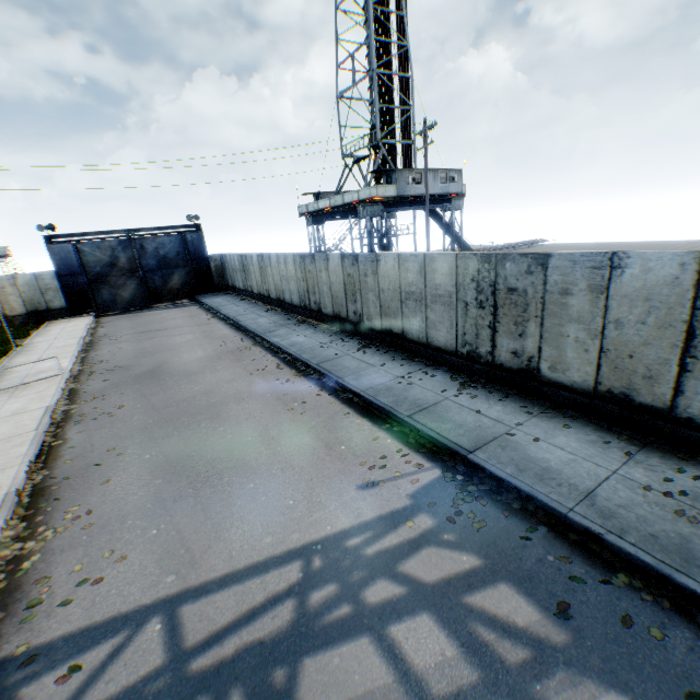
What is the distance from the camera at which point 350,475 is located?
22.4 ft

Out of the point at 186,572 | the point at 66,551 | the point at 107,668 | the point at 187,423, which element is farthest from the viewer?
the point at 187,423

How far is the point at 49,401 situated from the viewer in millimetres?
11344

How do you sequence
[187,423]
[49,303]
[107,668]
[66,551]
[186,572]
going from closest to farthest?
[107,668], [186,572], [66,551], [187,423], [49,303]

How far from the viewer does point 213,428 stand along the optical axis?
357 inches

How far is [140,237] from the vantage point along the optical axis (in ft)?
95.0

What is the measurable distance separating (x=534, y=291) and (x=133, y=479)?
959 cm

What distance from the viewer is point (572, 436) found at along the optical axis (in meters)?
6.94

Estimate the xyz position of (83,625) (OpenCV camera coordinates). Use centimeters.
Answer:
(-346, 357, 455)

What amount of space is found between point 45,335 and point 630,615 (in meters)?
28.6

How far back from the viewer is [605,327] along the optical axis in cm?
684

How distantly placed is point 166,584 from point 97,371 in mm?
12591

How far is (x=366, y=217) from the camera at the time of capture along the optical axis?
26375 millimetres

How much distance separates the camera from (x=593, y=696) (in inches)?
134

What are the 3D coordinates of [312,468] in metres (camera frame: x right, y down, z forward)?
(-0.77, 2.41, 7.12)

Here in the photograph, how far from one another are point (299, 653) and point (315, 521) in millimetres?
1917

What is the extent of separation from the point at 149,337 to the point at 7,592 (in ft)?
52.5

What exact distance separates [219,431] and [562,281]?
8.65 metres

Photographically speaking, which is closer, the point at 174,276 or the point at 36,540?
the point at 36,540

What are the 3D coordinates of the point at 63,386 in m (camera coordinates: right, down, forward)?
(-10.41, 1.33, 12.74)

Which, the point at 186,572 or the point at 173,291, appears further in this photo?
the point at 173,291

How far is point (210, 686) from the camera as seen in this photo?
3.78 metres

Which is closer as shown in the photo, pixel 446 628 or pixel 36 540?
pixel 446 628
